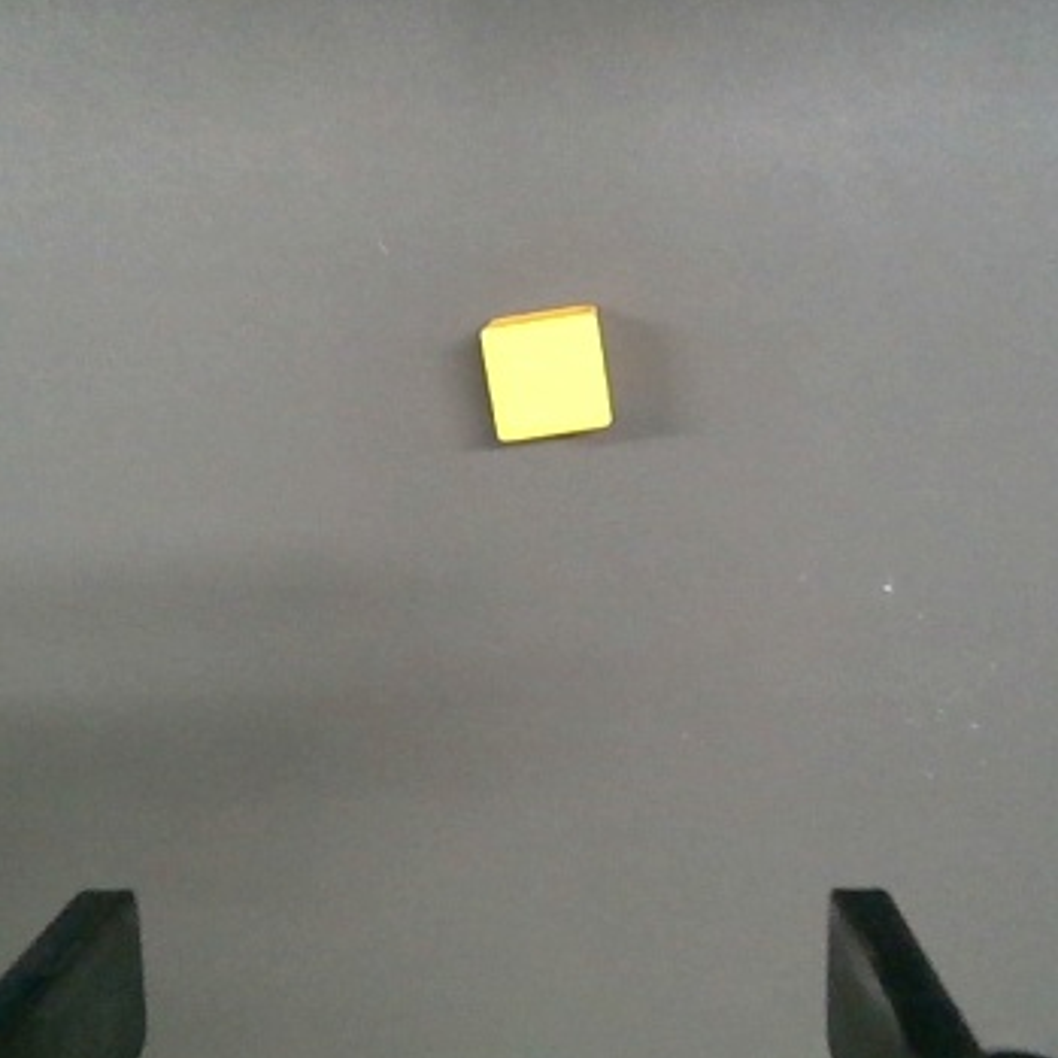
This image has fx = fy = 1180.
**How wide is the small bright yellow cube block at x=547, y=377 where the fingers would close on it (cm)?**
5.0 cm wide.

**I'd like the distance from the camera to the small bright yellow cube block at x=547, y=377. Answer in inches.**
20.0 in from the camera.

